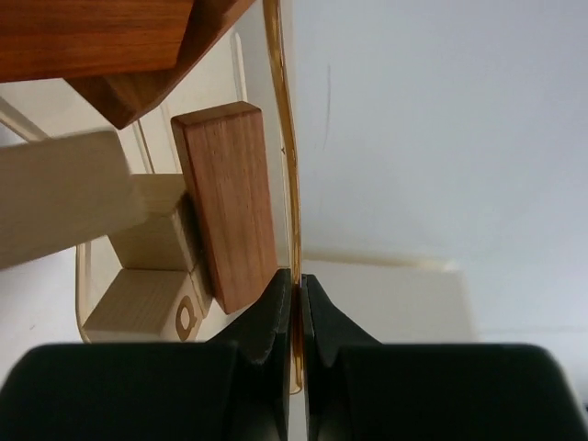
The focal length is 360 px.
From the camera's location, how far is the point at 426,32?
53.2 centimetres

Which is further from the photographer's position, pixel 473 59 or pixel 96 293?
pixel 473 59

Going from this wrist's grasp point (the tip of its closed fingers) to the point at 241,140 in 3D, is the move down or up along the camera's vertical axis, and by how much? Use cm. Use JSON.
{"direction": "up", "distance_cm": 5.1}

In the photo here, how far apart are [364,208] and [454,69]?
0.344 meters

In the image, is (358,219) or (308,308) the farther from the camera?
(358,219)

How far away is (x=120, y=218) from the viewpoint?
0.107 m

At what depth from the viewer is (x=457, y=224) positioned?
32.32 inches

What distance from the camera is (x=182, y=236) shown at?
12.4cm

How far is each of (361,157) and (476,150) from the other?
21.3cm

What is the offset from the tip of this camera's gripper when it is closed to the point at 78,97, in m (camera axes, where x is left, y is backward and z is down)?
(0.114, -0.039, -0.088)

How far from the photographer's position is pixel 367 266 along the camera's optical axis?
0.942 metres

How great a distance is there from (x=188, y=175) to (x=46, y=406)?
96 millimetres

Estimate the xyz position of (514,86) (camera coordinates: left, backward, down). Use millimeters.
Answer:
(-343, -576, -222)

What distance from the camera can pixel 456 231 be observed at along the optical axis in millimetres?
840

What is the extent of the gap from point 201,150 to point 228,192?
1.9cm

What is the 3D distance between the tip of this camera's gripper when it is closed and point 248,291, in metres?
0.020

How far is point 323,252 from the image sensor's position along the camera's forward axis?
965mm

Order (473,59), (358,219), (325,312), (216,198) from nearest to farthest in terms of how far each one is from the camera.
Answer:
(325,312) → (216,198) → (473,59) → (358,219)

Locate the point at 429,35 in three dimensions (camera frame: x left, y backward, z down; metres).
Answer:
(-0.192, -0.535, -0.283)

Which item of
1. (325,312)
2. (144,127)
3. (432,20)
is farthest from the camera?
(432,20)

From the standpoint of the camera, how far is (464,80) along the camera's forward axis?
1.899ft

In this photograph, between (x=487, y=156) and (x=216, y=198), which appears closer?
(x=216, y=198)

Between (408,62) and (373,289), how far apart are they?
535 millimetres

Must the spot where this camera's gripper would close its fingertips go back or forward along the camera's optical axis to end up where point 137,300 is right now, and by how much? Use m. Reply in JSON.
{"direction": "back", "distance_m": 0.026}

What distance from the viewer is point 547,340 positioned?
99.3cm

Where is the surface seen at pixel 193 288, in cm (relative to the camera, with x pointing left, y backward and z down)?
(4.0, -13.6, 2.4)

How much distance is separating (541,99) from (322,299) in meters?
0.656
